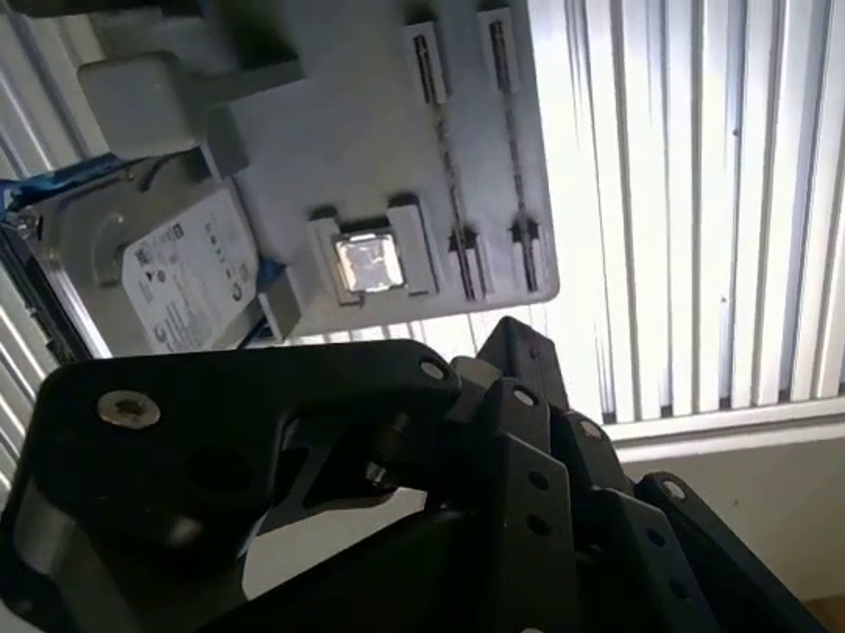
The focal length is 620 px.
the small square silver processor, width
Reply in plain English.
Around 3.5 cm across.
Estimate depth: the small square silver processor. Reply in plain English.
It's 34.8 cm away.
